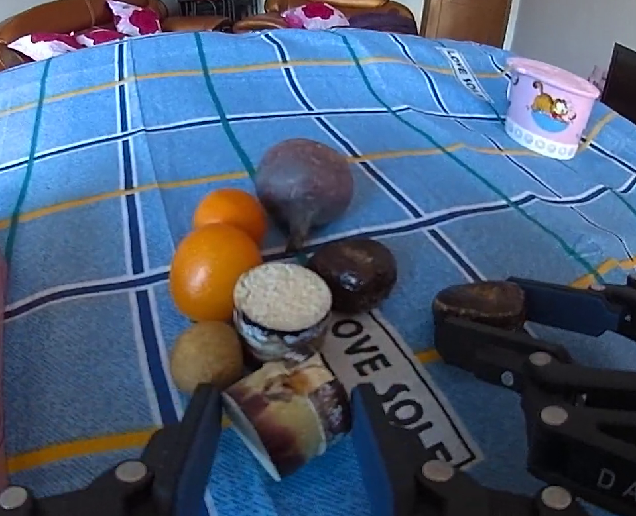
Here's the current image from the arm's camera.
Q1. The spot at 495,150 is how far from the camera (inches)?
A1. The depth is 13.2 inches.

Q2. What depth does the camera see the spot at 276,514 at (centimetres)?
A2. About 10.2 centimetres from the camera.

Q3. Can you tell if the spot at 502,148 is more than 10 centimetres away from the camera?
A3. Yes.

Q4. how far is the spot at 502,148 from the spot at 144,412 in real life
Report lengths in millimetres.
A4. The distance is about 361 millimetres.

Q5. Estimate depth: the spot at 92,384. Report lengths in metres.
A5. Close to 0.128 metres.

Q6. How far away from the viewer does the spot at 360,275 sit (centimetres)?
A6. 16.0 centimetres from the camera.

